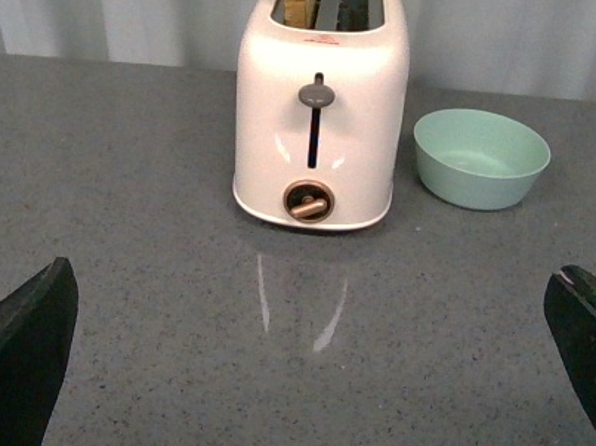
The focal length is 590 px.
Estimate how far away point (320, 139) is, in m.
0.419
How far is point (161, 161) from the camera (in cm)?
57.5
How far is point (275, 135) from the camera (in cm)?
42.9
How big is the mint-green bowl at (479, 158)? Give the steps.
True span: about 11.2 cm
Edges: (417, 159), (549, 159)
Span in the image = 549 - 417 = 132 px
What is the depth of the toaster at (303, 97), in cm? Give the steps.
True span: about 11.9 cm
Edges: (238, 90), (402, 108)
Span in the image = sqrt((402 - 238)^2 + (108 - 90)^2) = 165 px
Depth = focal length * true span / span in the image = 590 * 11.9 / 165 = 42.6 cm
